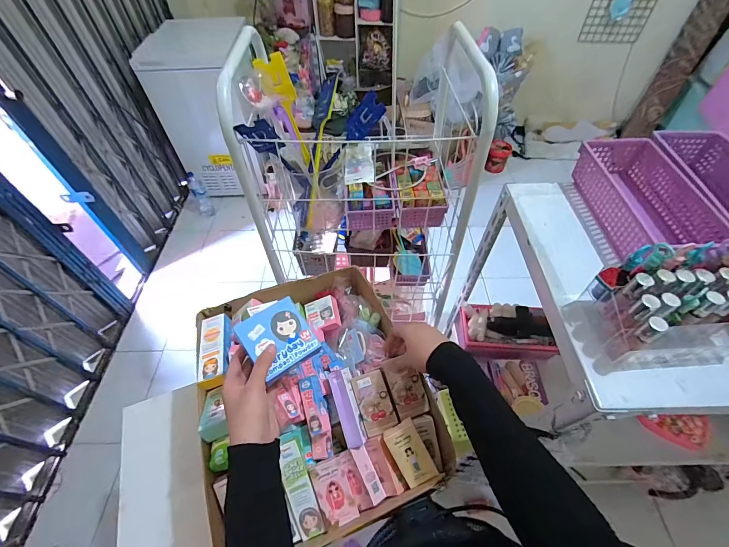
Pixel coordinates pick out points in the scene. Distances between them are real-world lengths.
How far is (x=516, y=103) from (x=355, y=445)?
253.8 cm

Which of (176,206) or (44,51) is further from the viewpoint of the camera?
(176,206)

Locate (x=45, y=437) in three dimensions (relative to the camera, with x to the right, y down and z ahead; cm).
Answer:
(-120.1, 61.6, 128.2)

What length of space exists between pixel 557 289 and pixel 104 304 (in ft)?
5.972

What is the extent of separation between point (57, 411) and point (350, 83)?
224.5cm

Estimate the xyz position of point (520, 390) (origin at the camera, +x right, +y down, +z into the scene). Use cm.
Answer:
(35.9, 27.1, 78.6)

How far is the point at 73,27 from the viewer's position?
55.81 inches

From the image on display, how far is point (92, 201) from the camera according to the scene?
143.1 centimetres

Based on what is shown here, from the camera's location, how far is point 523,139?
7.943 ft

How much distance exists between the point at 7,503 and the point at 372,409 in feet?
5.091

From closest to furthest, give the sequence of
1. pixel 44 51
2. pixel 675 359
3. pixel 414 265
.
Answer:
pixel 675 359 < pixel 414 265 < pixel 44 51

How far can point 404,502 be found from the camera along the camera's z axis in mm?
458

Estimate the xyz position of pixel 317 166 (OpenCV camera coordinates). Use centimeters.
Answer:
(-10.9, -24.7, 79.2)

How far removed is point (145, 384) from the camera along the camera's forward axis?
145.9 cm

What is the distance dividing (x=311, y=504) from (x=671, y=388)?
18.72 inches

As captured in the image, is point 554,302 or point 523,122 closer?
point 554,302

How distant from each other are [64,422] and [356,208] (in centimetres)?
149.2

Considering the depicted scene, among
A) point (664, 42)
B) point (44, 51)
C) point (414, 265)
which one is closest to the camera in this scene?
point (414, 265)

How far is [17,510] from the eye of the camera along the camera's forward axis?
1.182m

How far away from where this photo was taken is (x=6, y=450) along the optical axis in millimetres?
1153

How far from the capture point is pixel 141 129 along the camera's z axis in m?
1.805

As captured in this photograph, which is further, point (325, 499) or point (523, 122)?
point (523, 122)

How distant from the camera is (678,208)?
0.520 metres
